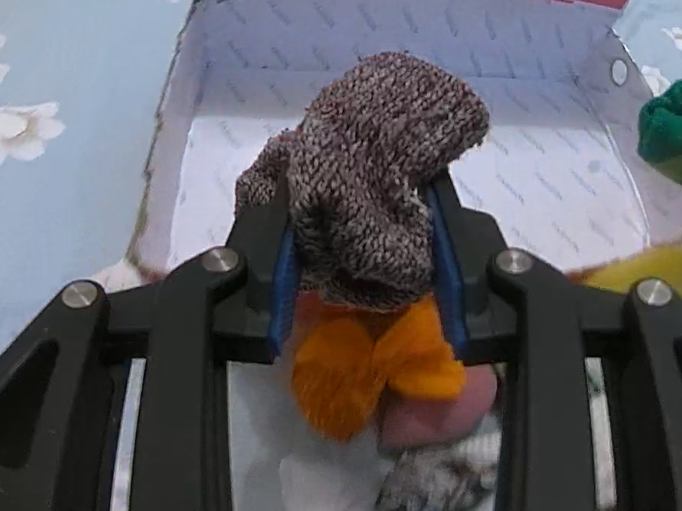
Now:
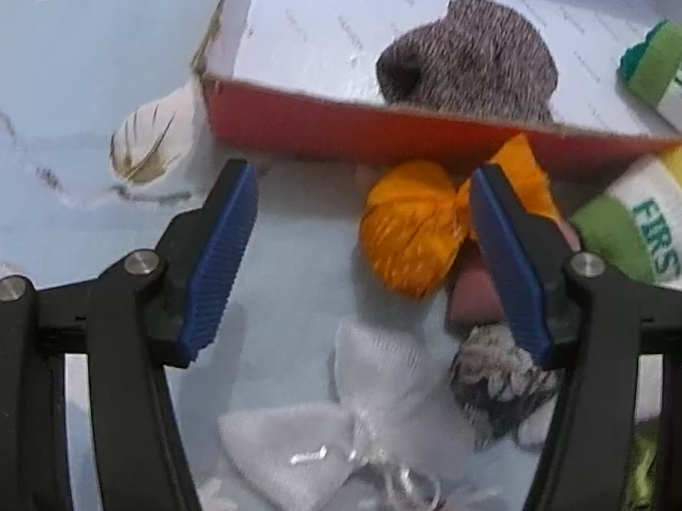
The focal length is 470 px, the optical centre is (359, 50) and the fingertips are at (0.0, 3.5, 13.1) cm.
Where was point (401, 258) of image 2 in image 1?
[328, 408]
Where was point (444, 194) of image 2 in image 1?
[362, 351]
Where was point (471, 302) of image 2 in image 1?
[398, 433]
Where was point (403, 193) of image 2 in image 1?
[325, 351]
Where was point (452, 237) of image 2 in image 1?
[372, 387]
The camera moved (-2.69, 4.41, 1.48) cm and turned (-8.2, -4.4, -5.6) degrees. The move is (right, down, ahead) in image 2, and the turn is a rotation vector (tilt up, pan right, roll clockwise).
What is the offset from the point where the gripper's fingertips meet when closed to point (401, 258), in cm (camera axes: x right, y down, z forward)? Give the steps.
Match in image 1: (328, 408)
Lens distortion: too large to triangulate
Depth ≈ 13.9 cm
Right of the camera ≈ 1.4 cm
Down from the camera ≈ 6.7 cm
From the fingertips = (right, down, depth) − fingertips = (1.4, 6.7, 13.9) − (0.0, 3.5, 13.1) = (1.4, 3.2, 0.8) cm
Between the fingers? no
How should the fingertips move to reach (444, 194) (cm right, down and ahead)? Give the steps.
Match in image 1: (362, 351)
Lens distortion: too large to triangulate
Depth ≈ 16.0 cm
Right of the camera ≈ 3.0 cm
Down from the camera ≈ 5.1 cm
From the fingertips = (right, down, depth) − fingertips = (3.0, 5.1, 16.0) − (0.0, 3.5, 13.1) = (3.0, 1.6, 2.9) cm
Between the fingers? no
